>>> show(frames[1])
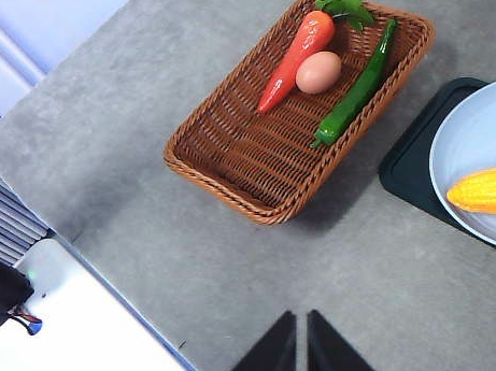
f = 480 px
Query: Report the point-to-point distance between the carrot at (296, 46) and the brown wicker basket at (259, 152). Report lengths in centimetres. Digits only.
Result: 13
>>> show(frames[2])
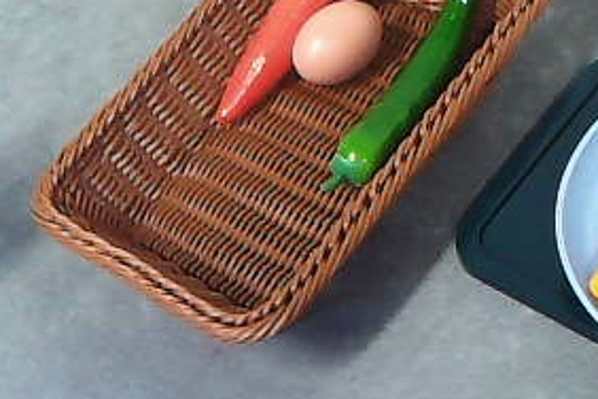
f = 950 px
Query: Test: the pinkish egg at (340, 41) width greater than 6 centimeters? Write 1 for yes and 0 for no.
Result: 0
